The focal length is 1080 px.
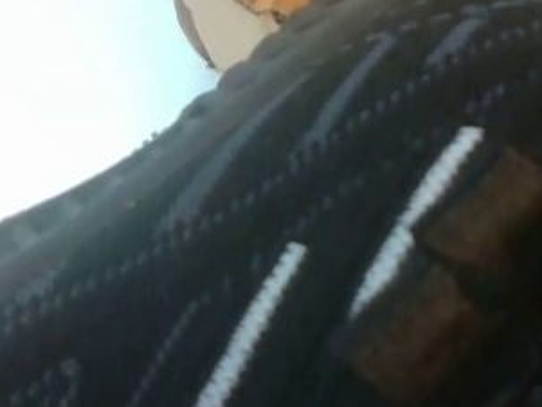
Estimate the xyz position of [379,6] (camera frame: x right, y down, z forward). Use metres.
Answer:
(0.012, -0.022, 0.122)

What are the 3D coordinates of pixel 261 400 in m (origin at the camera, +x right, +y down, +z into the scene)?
(-0.001, 0.017, 0.093)

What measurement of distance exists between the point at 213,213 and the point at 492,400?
1.30 inches

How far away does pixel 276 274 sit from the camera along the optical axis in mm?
99

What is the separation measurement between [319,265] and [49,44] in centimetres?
28.9

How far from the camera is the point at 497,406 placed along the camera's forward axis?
85mm

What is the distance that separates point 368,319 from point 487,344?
1.0cm

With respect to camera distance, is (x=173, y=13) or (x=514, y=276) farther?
(x=173, y=13)

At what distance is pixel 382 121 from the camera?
106 millimetres

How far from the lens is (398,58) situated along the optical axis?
0.11 metres

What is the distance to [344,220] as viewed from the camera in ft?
0.33

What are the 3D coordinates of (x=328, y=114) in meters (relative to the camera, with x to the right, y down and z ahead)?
(0.006, -0.009, 0.108)

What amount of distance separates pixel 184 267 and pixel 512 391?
0.108ft

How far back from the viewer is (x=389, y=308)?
0.300 feet

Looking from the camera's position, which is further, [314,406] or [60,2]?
[60,2]

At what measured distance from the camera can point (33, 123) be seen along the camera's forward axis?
1.206 feet

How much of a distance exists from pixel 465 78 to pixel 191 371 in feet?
0.13

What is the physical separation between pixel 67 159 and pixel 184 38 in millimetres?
57

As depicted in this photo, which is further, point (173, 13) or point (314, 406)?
point (173, 13)

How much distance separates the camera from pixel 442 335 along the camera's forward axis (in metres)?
0.09

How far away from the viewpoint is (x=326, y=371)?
93 millimetres
